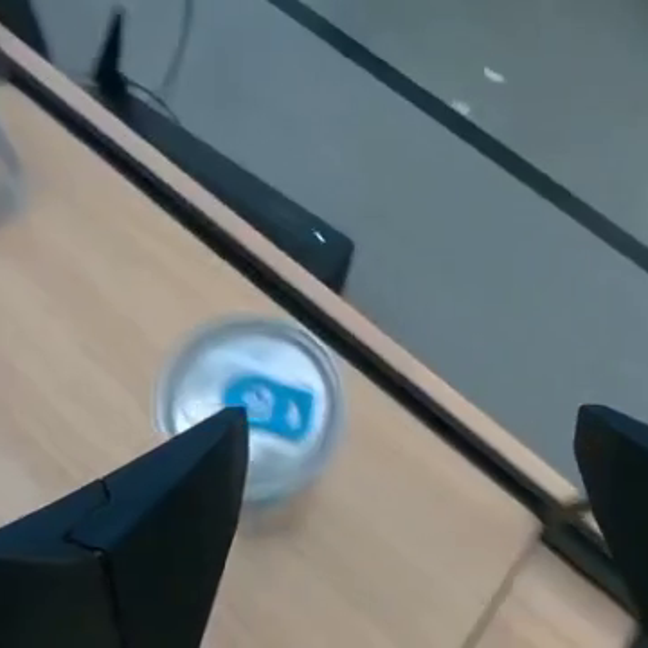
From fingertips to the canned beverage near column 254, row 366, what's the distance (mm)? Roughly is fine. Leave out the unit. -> 76
